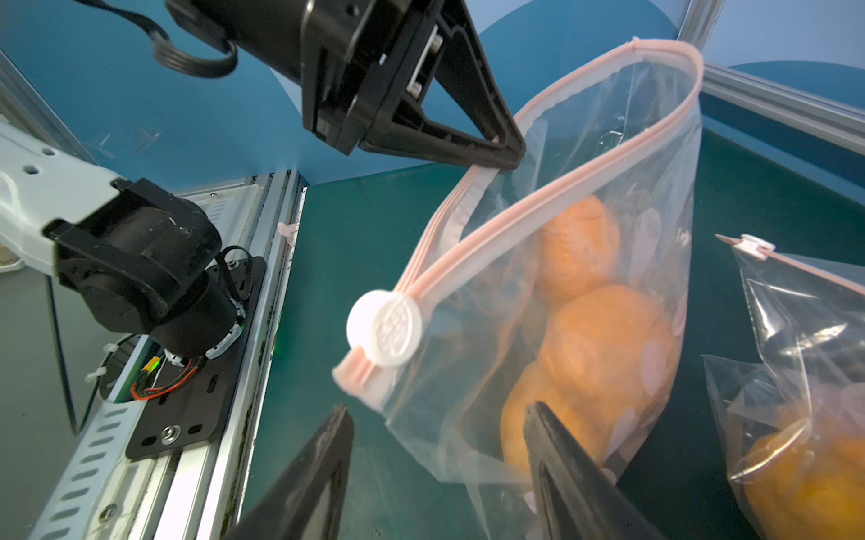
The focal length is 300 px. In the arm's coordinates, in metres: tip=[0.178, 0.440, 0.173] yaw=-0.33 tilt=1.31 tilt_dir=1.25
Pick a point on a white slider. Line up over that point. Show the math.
White slider: pixel (384, 327)
Where the gripper would land: (445, 533)
Offset right in the picture: about -0.013 m
Offset up in the picture: about 0.017 m
Picture right, in the arm's axes = (cos(yaw), sin(yaw)) = (cos(-0.33), sin(-0.33)) = (0.946, -0.324)
Picture up, in the arm's axes = (-sin(yaw), cos(yaw)) = (0.324, 0.946)
Move = offset right * picture right + offset up * picture up = -0.013 * (0.946, -0.324) + 0.017 * (0.324, 0.946) = (-0.007, 0.020) m
Goal = tip + move = (0.178, 0.440) + (-0.007, 0.020) = (0.171, 0.460) m
Length of the move = sqrt((-0.007)^2 + 0.020^2) = 0.021 m
Lined up to begin with (within 0.02 m)? 0.021 >= 0.02, so no
